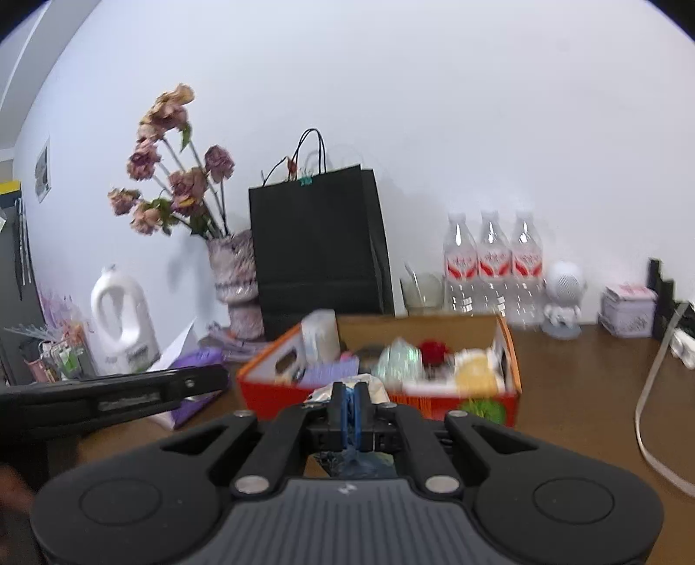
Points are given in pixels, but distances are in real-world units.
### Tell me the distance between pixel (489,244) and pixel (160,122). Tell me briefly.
The straight-line distance between pixel (489,244) and pixel (160,122) is 61.1 cm.

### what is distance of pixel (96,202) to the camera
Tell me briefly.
Along the camera's viewing axis, pixel (96,202) is 97.1 cm out.

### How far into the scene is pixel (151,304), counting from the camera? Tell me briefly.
The camera sees pixel (151,304) at a depth of 100.2 cm.

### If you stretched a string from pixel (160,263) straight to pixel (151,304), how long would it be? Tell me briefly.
Pixel (160,263) and pixel (151,304) sit about 18.5 cm from each other.

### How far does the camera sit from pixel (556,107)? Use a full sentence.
Relative to the camera, pixel (556,107) sits at a depth of 41.8 cm.

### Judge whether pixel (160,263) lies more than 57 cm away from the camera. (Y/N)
Y.

